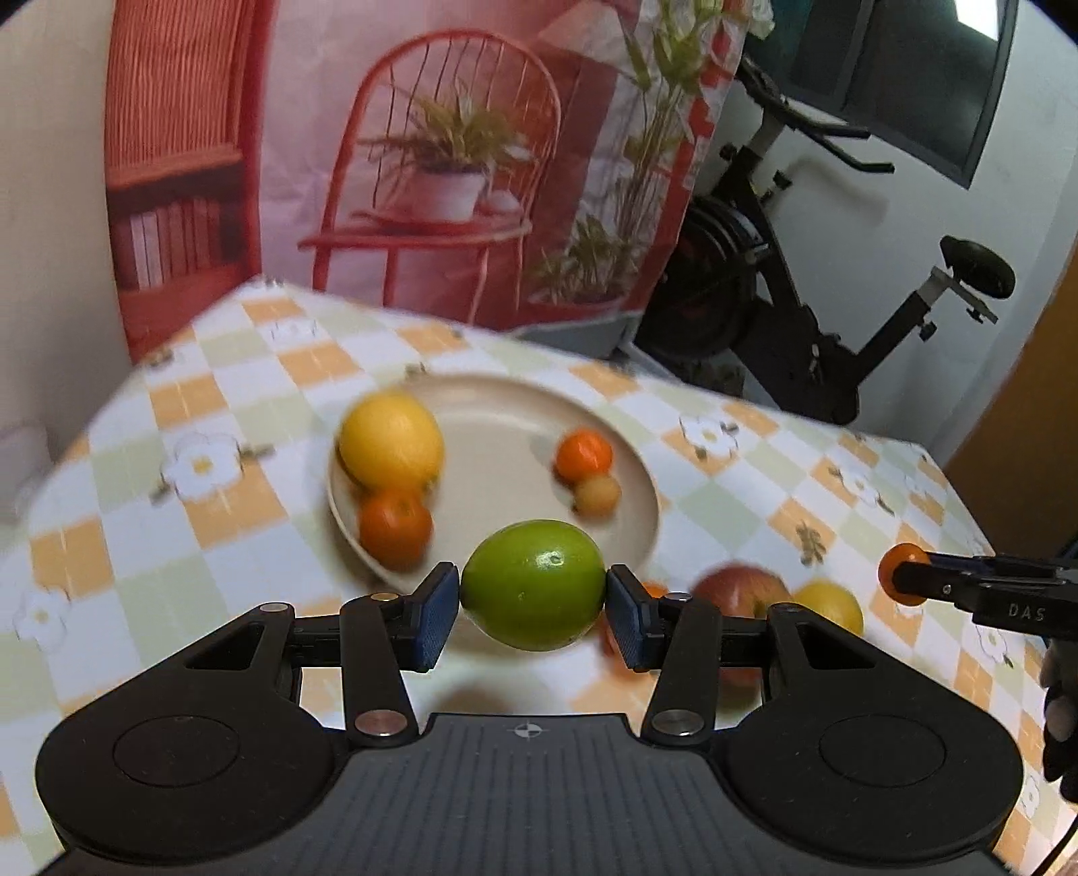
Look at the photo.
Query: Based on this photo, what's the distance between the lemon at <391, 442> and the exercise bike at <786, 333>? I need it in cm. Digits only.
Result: 122.9
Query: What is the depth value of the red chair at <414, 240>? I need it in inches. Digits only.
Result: 30.5
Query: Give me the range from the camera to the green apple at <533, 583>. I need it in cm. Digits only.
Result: 14.0
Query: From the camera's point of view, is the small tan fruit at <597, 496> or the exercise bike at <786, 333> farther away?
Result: exercise bike
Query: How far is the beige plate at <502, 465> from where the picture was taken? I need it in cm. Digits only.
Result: 32.7
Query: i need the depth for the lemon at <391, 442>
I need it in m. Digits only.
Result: 0.256
